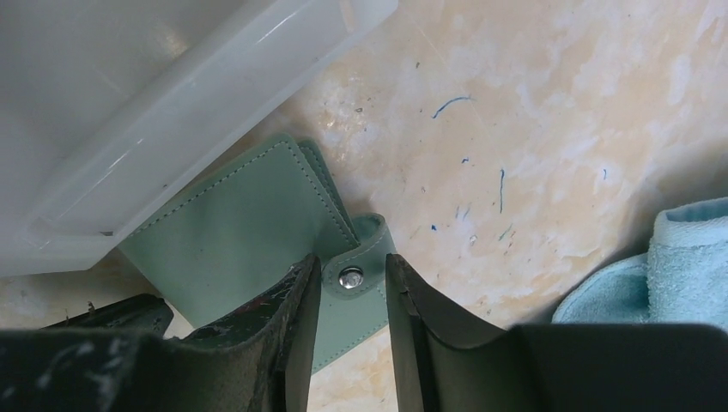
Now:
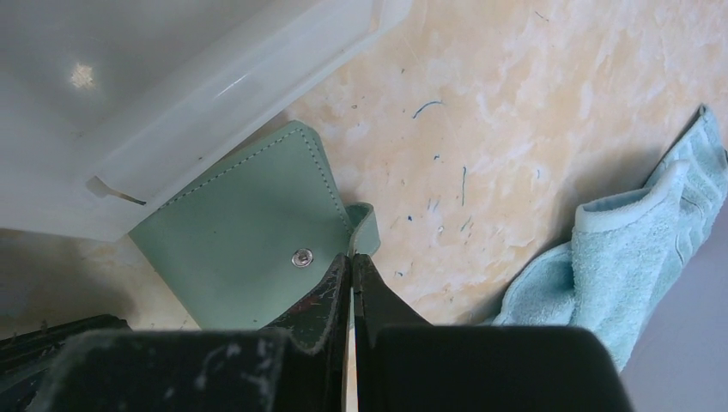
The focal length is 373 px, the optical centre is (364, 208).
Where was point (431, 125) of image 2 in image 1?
[457, 125]
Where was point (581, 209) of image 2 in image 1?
[664, 216]
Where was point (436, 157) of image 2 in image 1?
[465, 160]
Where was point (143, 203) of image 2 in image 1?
[109, 234]
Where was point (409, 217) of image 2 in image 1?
[433, 227]
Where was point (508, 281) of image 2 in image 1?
[562, 295]
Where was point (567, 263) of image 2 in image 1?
[642, 277]
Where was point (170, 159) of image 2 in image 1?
[123, 192]
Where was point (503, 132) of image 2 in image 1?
[555, 127]
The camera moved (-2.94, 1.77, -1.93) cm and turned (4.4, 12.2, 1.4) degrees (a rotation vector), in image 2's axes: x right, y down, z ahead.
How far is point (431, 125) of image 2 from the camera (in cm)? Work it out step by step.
Same point in image 1: (457, 125)
Lens distortion: small
Corrected for the turn = (457, 125) rotated by (-4.4, -12.2, -1.4) degrees = (373, 155)
Parallax in x = 373 - 431 = -58 px
Pixels from centre = 373 - 364 = 9 px
Depth = (focal length · move right - pixels from centre · move ahead) / parallax = (373 · (-2.94) - 9 · (-1.93)) / (-58) = (-1096.62 - (-17.37)) / (-58) = -1079.25 / (-58) = 18.6 cm
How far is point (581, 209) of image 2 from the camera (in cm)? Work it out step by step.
Same point in image 1: (664, 216)
Lens distortion: small
Corrected for the turn = (664, 216) rotated by (-4.4, -12.2, -1.4) degrees = (552, 236)
Parallax in x = 552 - 581 = -29 px
Pixels from centre = 552 - 364 = 188 px
Depth = (focal length · move right - pixels from centre · move ahead) / parallax = (373 · (-2.94) - 188 · (-1.93)) / (-29) = (-1096.62 - (-362.84)) / (-29) = -733.78 / (-29) = 25.3 cm
